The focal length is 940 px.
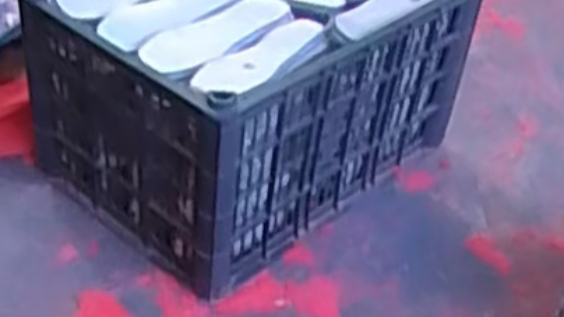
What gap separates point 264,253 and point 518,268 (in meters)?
0.331

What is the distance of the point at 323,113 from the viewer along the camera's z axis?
3.574 ft

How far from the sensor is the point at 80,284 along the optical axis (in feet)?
3.695

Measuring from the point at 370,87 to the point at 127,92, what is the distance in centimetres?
29.7

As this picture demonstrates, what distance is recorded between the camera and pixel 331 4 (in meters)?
1.153

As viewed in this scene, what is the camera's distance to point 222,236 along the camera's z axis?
1058mm

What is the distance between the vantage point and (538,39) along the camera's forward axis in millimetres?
1611

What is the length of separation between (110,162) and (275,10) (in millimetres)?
274

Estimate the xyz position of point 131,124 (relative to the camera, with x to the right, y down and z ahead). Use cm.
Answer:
(-17.1, -3.8, 106.9)

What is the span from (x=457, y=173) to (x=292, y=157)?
308 millimetres

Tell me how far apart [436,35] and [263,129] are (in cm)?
29.8

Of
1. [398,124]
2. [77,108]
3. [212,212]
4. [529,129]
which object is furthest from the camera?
[529,129]

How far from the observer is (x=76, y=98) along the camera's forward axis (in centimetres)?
113.4

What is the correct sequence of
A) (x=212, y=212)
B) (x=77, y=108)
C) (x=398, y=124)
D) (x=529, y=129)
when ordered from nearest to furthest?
(x=212, y=212) < (x=77, y=108) < (x=398, y=124) < (x=529, y=129)

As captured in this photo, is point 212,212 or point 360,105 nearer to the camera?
point 212,212

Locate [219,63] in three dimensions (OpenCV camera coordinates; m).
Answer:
(-0.067, -0.101, 1.010)

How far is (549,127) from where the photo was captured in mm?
1458

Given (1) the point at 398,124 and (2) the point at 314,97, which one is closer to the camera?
(2) the point at 314,97

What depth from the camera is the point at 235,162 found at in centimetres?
100.4

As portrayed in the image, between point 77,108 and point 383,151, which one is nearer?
point 77,108

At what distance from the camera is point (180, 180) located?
1051 mm

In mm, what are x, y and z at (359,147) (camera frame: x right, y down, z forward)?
(100, -14, 1222)

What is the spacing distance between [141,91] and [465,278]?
0.466m
